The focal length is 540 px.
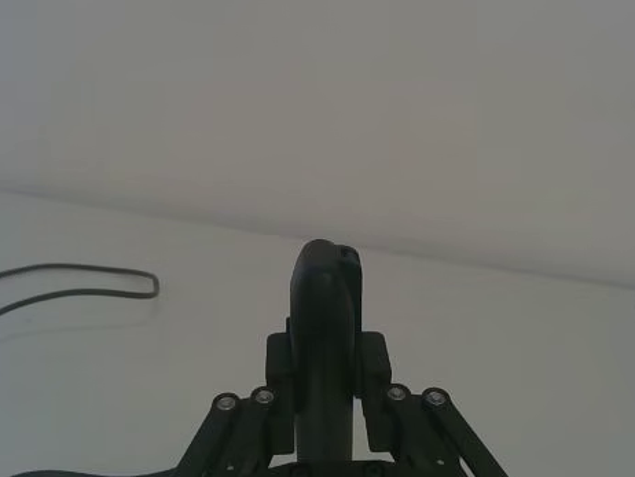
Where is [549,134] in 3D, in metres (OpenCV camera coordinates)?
(0.213, -0.096, 0.503)

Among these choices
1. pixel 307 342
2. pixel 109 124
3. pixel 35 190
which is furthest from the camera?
pixel 35 190

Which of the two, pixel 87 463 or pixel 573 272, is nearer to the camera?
pixel 87 463

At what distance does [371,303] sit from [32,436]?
289 mm

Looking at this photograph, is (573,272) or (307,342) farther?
(573,272)

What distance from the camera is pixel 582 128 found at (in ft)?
1.62

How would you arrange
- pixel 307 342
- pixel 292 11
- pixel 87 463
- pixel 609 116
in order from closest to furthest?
pixel 307 342 < pixel 87 463 < pixel 609 116 < pixel 292 11

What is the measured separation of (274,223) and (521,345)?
0.31 meters

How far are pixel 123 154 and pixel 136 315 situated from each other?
270 millimetres

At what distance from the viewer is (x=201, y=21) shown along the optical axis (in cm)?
56.2

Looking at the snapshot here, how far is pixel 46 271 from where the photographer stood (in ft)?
1.78

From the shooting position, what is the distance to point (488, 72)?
49.7 centimetres

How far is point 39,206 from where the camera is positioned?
70.1cm

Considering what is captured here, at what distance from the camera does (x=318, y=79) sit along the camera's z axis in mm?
549

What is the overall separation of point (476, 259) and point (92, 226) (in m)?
0.45

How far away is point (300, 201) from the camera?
2.018ft

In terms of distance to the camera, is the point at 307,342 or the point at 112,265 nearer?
the point at 307,342

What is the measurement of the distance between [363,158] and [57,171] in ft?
1.38

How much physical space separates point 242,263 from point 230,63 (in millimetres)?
212

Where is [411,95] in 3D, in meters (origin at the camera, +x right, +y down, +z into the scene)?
(0.091, -0.139, 0.527)

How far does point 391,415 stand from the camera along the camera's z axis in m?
0.15

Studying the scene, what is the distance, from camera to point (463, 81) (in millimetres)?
507

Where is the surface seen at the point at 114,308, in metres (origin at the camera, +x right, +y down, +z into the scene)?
(-0.182, 0.063, 0.482)
